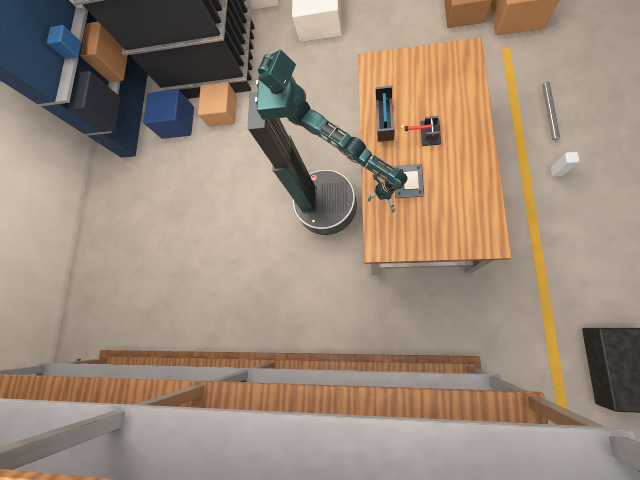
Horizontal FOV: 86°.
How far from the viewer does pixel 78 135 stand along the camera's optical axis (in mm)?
3582

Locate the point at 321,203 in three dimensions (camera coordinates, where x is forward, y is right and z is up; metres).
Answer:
(2.844, 0.012, 0.304)

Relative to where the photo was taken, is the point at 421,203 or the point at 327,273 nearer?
the point at 421,203

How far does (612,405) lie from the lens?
7.194 feet

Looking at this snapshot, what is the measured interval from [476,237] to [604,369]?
4.269 ft

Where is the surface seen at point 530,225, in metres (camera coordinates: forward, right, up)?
(2.738, 1.685, 0.116)

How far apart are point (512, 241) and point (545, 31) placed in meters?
2.020

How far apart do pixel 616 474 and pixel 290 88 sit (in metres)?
1.692

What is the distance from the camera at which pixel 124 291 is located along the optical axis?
3.256m

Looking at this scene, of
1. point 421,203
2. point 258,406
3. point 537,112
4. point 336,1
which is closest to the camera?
point 258,406

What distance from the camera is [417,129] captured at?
227.5cm

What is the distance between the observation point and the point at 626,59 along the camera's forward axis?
2925 millimetres

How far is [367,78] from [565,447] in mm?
2308

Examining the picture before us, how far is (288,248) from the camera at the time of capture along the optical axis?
3.064 m

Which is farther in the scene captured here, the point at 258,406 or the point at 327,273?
the point at 327,273

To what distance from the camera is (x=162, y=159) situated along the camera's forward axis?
3546mm

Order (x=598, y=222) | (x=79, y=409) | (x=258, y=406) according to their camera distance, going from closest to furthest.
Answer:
1. (x=79, y=409)
2. (x=258, y=406)
3. (x=598, y=222)

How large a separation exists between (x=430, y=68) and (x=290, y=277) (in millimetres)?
1934

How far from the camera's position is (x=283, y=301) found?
9.696 ft

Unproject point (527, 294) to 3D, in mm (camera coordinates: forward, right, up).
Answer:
(2625, 1593, -418)

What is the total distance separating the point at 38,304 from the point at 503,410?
3708 millimetres

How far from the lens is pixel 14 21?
2443 mm

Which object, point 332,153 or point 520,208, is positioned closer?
point 520,208
